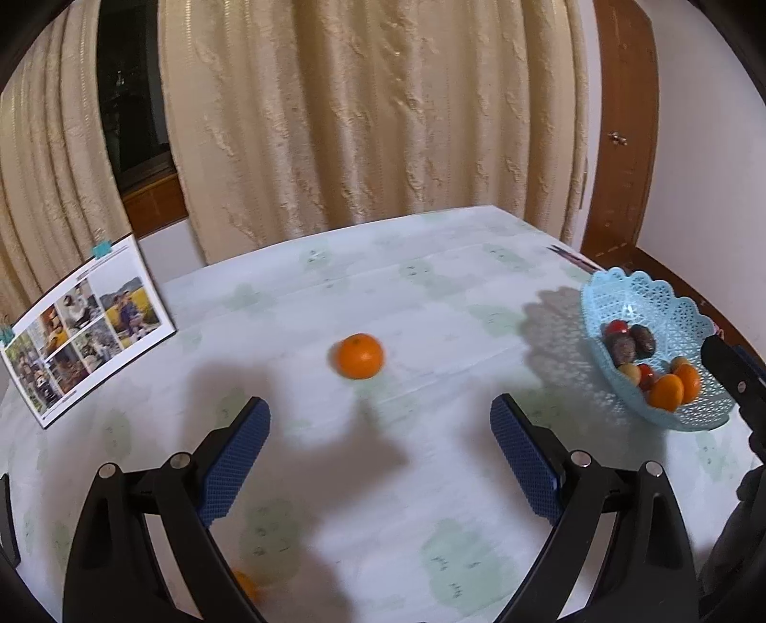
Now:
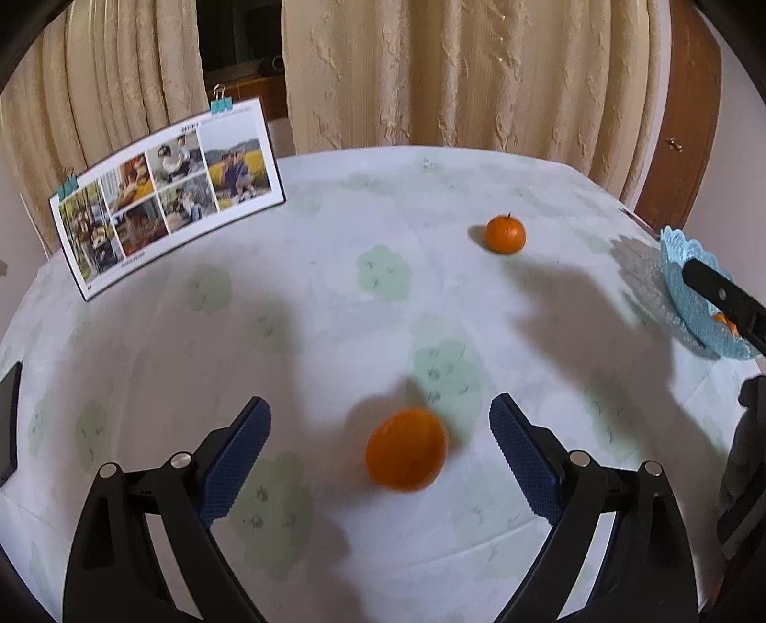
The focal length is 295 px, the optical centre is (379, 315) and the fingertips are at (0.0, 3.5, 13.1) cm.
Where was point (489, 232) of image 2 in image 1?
[340, 359]
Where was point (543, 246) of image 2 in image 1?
[417, 352]
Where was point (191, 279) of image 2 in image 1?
[107, 422]
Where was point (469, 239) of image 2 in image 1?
[326, 363]
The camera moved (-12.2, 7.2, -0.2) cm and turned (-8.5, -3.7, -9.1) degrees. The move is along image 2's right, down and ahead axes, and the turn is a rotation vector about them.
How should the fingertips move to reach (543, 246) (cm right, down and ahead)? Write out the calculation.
Match in image 1: (417, 352)
Lens distortion: too large to triangulate
Estimated depth ≈ 26.7 cm
Right of the camera ≈ 17.1 cm
Down from the camera ≈ -7.3 cm
Offset = (right, down, depth) − fingertips = (17.1, -7.3, 26.7) − (0.0, 3.5, 13.1) = (17.1, -10.8, 13.6) cm
Between the fingers? no
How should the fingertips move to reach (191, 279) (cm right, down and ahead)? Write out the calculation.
Match in image 1: (107, 422)
Lens distortion: too large to triangulate
Estimated depth ≈ 23.6 cm
Right of the camera ≈ -17.8 cm
Down from the camera ≈ -3.5 cm
Offset = (right, down, depth) − fingertips = (-17.8, -3.5, 23.6) − (0.0, 3.5, 13.1) = (-17.8, -7.0, 10.5) cm
Between the fingers? no
